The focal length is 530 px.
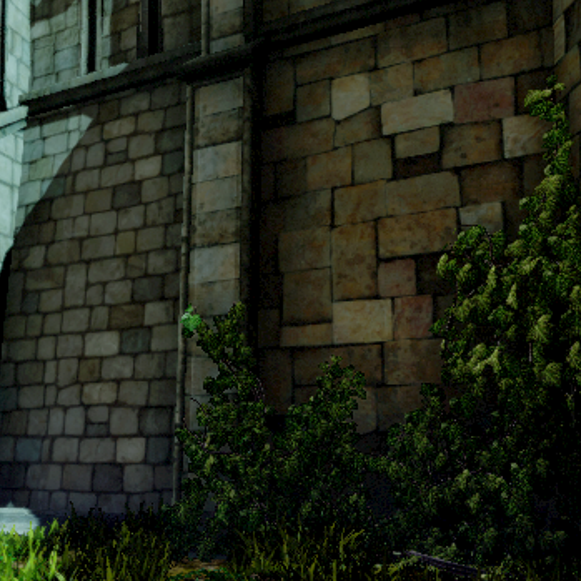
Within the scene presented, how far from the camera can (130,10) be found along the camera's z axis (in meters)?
7.75

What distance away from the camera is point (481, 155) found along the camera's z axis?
5.65 meters

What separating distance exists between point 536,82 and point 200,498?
5.11m

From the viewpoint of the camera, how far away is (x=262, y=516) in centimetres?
416

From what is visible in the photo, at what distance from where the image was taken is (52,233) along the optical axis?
23.2 feet

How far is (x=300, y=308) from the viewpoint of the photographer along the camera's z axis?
224 inches

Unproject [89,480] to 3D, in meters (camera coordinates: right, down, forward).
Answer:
(-2.33, 2.20, 5.73)

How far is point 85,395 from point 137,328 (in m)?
1.02

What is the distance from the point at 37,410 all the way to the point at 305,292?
361 cm

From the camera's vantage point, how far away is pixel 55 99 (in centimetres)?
768

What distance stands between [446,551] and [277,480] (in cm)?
152

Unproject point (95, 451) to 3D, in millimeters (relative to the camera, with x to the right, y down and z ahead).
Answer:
(-2264, 1883, 5814)

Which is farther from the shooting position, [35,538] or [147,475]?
[147,475]

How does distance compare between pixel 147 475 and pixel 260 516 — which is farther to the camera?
pixel 147 475

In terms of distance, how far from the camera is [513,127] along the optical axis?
5646mm

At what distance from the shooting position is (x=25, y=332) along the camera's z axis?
21.9ft

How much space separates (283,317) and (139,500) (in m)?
2.55

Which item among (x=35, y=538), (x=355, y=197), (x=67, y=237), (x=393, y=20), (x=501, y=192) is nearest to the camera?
(x=35, y=538)

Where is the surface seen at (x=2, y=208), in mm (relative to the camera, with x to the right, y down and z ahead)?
(-3855, -1035, 7144)

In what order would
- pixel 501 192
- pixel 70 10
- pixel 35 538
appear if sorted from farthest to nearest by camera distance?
pixel 70 10, pixel 501 192, pixel 35 538

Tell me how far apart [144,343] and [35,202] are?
2.80 m

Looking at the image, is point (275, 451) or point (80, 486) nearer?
point (275, 451)

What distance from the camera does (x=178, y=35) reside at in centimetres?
740
